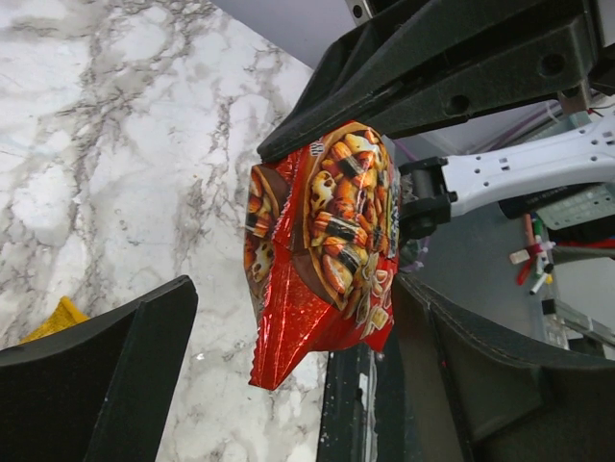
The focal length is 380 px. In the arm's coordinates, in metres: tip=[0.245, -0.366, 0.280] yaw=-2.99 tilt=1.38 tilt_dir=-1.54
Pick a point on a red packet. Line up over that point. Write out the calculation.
Red packet: pixel (321, 247)
Spot straight below the gripper: (292, 282)
Offset right in the picture ≈ -0.002 m
Offset up in the picture ≈ 0.004 m
Picture right, in the arm's axes = (cos(yaw), sin(yaw)) = (cos(-2.99), sin(-2.99)) = (-0.989, -0.151)
Picture up, in the arm's axes = (-sin(yaw), cos(yaw)) = (0.151, -0.989)
Move = offset right × picture right + offset up × picture up = -0.002 × (-0.989, -0.151) + 0.004 × (0.151, -0.989) = (0.003, -0.004) m
Goal = tip + move = (0.245, -0.366) + (0.003, -0.004) = (0.248, -0.370) m
Distance to move = √(0.003² + (-0.004)²) = 0.005 m
Lined up already (within 0.02 m)? 0.005 < 0.02, so yes
